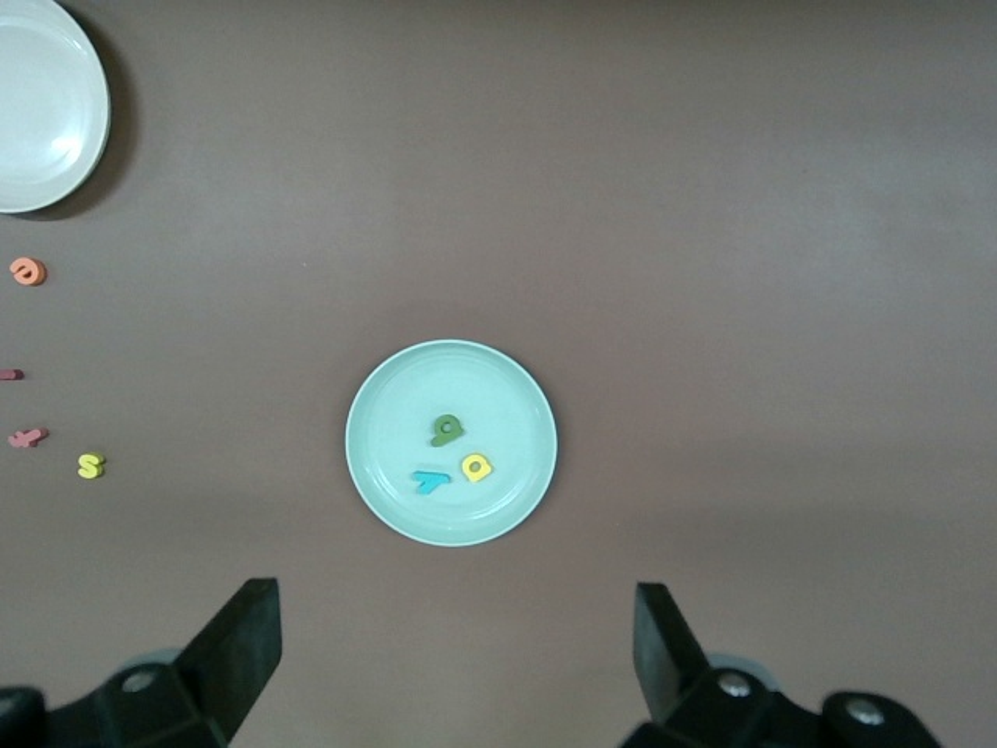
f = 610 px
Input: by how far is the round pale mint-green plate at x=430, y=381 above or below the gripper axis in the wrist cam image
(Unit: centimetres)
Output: 0.7 cm up
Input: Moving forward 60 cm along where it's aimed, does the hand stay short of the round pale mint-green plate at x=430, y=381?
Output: no
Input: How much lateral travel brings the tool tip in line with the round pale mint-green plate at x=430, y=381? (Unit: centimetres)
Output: 5.3 cm left
